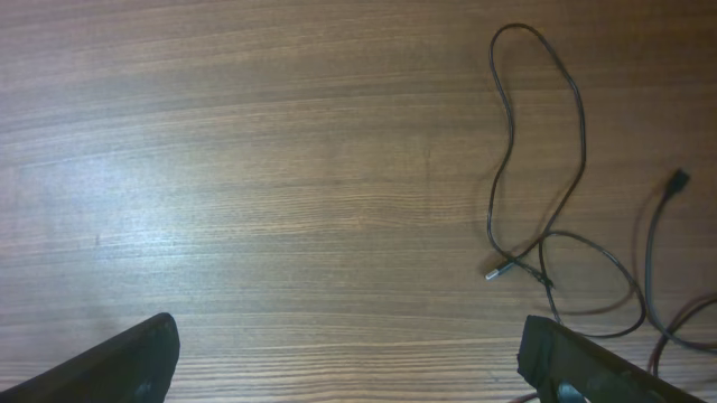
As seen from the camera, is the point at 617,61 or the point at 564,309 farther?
the point at 617,61

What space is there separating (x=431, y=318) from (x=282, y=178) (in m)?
0.220

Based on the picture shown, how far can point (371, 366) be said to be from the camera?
0.374 meters

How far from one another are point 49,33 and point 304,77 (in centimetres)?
33.5

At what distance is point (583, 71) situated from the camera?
0.400 m

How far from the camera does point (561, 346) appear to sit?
3.11 inches

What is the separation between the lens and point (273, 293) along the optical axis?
0.391m

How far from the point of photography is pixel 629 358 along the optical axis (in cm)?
35.8

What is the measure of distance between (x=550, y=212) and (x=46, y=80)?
614 mm

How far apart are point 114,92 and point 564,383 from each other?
0.521 metres

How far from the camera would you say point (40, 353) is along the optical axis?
39.9 centimetres

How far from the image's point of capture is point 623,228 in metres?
0.375

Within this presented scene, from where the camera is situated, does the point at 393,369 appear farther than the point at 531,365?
Yes

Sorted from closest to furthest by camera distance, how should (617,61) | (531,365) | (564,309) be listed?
(531,365), (564,309), (617,61)

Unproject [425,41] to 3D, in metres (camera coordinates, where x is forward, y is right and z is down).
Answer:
(0.418, 0.081, -0.183)

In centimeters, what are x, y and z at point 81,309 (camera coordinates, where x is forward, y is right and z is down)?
(40.3, -30.7, 12.2)

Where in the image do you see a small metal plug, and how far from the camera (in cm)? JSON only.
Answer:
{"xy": [500, 270], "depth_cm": 37.5}

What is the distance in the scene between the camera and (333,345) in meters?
0.379
